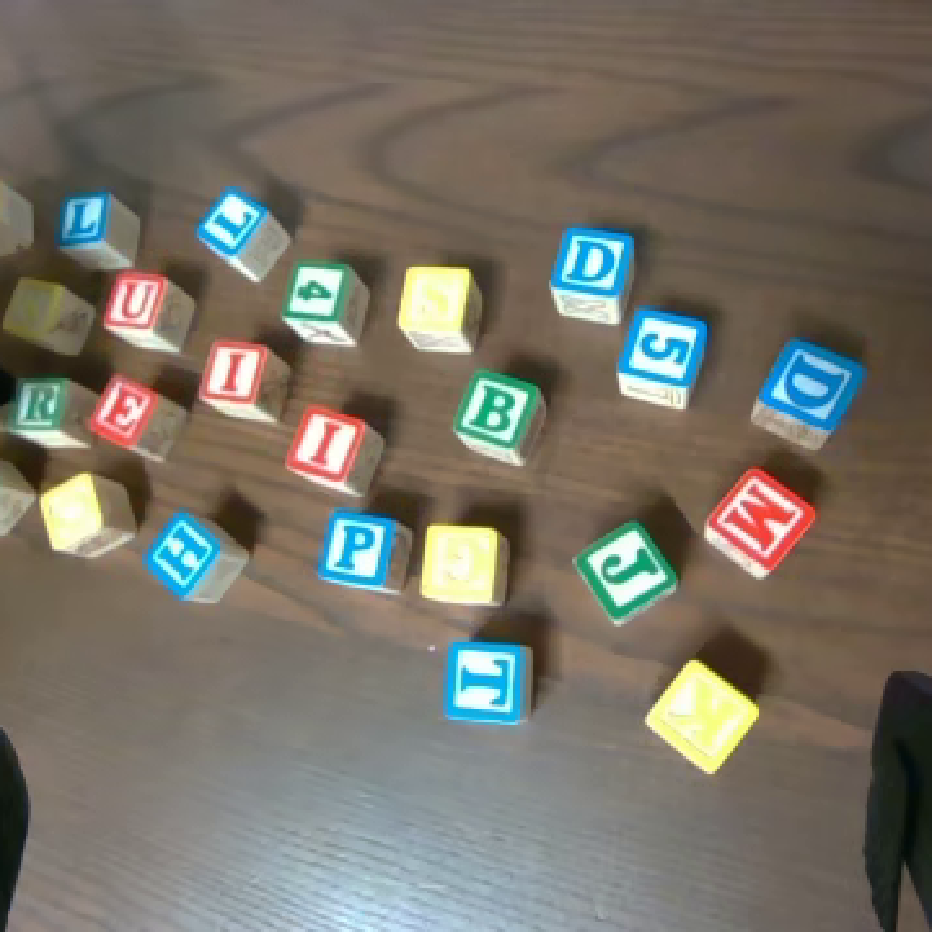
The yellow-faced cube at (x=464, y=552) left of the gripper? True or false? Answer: False.
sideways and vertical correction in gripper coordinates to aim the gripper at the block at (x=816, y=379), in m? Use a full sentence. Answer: To line the gripper up with the block at (x=816, y=379) in its own frame, it should move 0.152 m to the right and 0.034 m down.
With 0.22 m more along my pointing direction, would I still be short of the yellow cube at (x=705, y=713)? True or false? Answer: False.
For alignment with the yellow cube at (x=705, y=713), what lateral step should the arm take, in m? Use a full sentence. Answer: To line the gripper up with the yellow cube at (x=705, y=713), it needs to move 0.104 m to the right.
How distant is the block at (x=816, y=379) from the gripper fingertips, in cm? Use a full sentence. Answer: The block at (x=816, y=379) lies roughly 28.5 cm from the fingertips.
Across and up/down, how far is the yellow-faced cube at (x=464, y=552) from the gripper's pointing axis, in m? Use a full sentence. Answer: The sideways and vertical offset from the gripper's axis to the yellow-faced cube at (x=464, y=552) is 0.017 m to the right and 0.107 m down.
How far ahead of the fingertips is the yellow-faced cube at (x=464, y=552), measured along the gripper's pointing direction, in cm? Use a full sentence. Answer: In the gripper's forward direction, the gap from the tips to the yellow-faced cube at (x=464, y=552) measures 22.8 cm.
